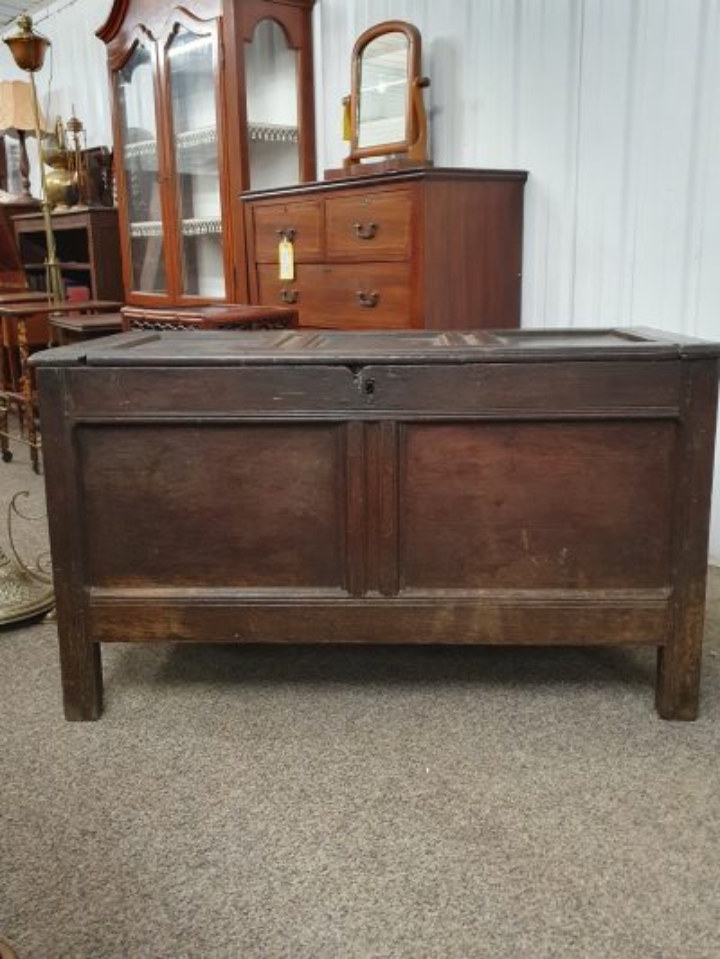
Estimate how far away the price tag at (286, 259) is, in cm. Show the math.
Endpoints: (285, 237), (286, 281)
Real span ≈ 16.1 cm
Span in the image = √((286 - 285)² + (281 - 237)²) = 44 px
Focal length ≈ 910 px
Depth = focal length × real span / span in the image = 910 × 16.1 / 44 = 333.0 cm
